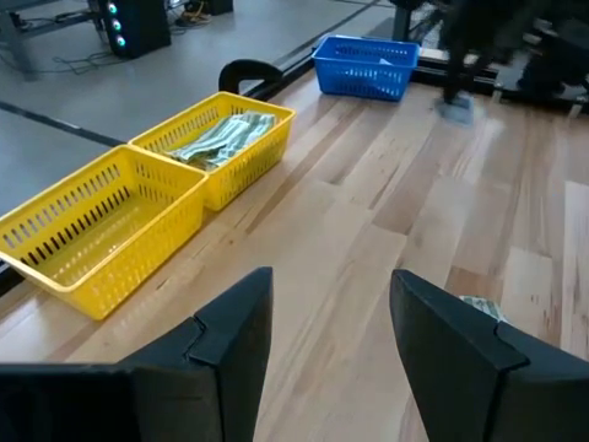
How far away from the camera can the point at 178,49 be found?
137.22 inches

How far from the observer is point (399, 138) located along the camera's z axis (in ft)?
1.73

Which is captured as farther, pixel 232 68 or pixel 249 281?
pixel 232 68

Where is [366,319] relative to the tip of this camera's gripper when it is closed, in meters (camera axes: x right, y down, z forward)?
(0.044, 0.056, 0.196)

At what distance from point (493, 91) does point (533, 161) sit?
0.19m

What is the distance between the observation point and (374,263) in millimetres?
353

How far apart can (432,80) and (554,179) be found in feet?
0.96

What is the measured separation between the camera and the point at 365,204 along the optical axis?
1.373 feet

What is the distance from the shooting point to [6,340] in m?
0.29

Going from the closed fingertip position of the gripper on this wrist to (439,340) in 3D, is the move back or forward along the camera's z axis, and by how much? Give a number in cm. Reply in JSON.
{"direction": "back", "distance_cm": 3.2}

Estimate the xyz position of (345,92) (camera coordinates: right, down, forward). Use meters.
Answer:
(0.080, -0.201, 0.624)

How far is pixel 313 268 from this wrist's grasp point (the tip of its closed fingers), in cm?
24.0

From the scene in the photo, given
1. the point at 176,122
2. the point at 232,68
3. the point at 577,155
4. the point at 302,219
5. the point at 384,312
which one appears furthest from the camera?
the point at 232,68

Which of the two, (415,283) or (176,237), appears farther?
(176,237)

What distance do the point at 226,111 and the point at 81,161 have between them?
1.90 meters

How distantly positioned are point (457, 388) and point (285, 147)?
45.7 centimetres

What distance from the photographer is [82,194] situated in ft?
1.21

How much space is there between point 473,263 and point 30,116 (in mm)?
2906

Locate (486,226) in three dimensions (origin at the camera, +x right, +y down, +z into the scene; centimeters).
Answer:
(18.9, 0.6, 38.9)

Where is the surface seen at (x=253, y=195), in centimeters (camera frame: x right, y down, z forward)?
(-4.4, -2.7, 43.1)

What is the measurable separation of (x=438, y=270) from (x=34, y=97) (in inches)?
124.32

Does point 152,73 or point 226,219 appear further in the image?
point 152,73

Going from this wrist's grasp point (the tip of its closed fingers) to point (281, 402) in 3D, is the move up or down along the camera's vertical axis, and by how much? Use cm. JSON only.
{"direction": "down", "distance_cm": 9.7}

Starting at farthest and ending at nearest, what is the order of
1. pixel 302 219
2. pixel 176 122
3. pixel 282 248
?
pixel 176 122
pixel 302 219
pixel 282 248

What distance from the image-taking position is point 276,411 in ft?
0.82

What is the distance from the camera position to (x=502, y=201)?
420mm

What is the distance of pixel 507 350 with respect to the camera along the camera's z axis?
0.06 m
